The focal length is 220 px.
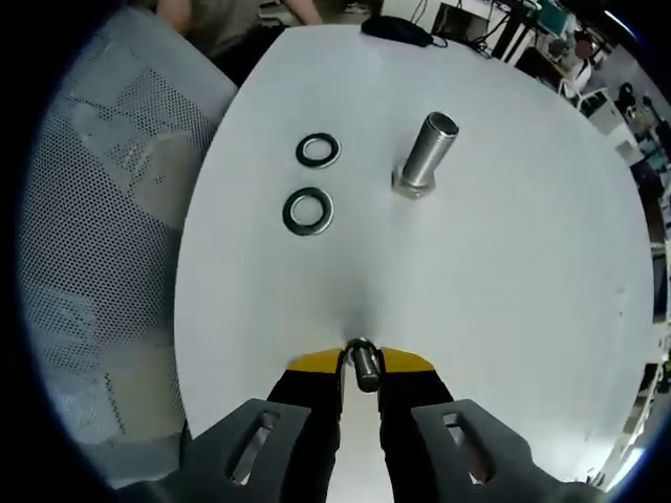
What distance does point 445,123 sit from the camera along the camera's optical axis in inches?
3.71

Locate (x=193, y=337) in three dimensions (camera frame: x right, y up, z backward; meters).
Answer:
(-0.123, -0.067, -0.131)

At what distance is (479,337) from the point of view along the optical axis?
0.138m

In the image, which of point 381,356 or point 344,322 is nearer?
point 381,356

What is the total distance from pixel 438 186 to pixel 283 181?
12.1cm

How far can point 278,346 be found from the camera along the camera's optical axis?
0.134 meters

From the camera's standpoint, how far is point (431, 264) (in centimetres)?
14.8

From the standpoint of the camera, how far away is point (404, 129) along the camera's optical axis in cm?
17.3

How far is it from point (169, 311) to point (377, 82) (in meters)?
0.322

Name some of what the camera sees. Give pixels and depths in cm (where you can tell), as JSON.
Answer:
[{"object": "grey mesh chair", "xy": [94, 210]}, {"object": "white table", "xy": [503, 272], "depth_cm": 14.8}, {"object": "metal threaded stud", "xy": [428, 152], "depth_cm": 11.2}]

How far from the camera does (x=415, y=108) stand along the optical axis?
18.0 cm

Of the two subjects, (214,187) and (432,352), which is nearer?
(432,352)

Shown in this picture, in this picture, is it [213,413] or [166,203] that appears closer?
[213,413]

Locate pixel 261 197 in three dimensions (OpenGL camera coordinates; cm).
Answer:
(-6.8, 4.1, -15.5)

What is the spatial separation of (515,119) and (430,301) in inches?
10.50

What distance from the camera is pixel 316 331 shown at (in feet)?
0.448

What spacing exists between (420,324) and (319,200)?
0.366ft

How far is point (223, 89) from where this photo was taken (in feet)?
0.568
